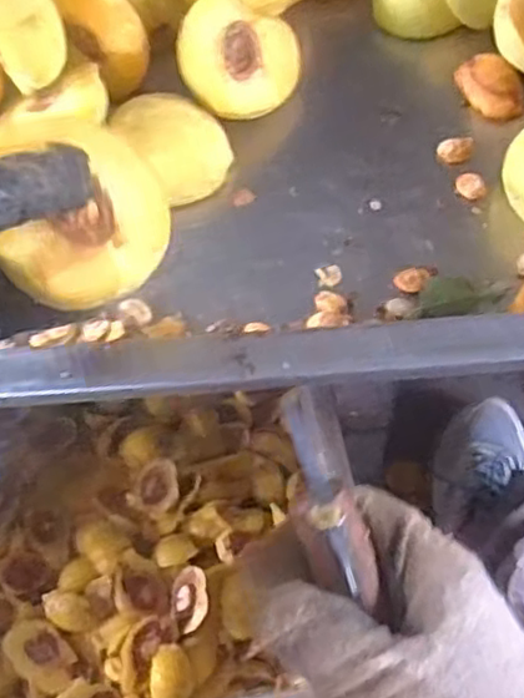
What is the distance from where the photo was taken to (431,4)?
1.535 feet

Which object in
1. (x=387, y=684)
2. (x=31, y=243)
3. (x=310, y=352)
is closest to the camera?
(x=387, y=684)

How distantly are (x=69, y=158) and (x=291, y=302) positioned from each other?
14.7cm

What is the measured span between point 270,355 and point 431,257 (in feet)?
0.418

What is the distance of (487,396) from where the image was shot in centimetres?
78.2

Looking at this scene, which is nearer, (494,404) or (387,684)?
(387,684)

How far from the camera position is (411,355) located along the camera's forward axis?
35.2 cm

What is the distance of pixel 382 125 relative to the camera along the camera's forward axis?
45.8cm

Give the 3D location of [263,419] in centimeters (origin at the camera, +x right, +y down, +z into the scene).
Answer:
(0.2, 5.5, 62.5)

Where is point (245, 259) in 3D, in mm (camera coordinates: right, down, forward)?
(-9, -47, 433)

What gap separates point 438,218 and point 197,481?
263 mm

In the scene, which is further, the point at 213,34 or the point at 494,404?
the point at 494,404

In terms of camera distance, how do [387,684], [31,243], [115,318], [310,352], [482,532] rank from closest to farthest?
[387,684], [31,243], [310,352], [115,318], [482,532]

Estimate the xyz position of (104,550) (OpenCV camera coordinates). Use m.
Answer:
(-0.108, 0.138, 0.558)

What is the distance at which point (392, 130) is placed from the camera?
17.99 inches

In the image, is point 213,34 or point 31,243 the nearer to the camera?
point 31,243

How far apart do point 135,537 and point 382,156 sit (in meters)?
0.310

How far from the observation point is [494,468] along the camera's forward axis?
0.705 m

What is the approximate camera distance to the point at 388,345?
13.89 inches

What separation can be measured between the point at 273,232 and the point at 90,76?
0.126 metres

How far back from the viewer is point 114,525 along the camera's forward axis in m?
0.574

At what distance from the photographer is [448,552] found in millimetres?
262

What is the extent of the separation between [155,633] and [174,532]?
7.2 centimetres
